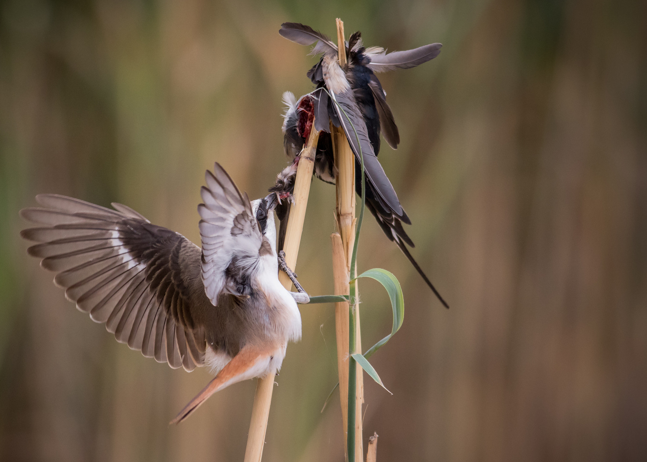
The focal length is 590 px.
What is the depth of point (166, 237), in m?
0.285
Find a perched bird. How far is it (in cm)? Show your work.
Pixel: (176, 280)
Endpoints: (21, 214), (300, 328)
Apparent size = √((300 − 21)² + (328 − 214)²) = 301 px
True size ≈ 14.0 cm
Distance from the camera = focal length × true size ÷ apparent size = 590 × 14.0 ÷ 301 = 27.4 cm
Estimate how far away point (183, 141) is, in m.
0.390
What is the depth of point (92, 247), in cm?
27.9
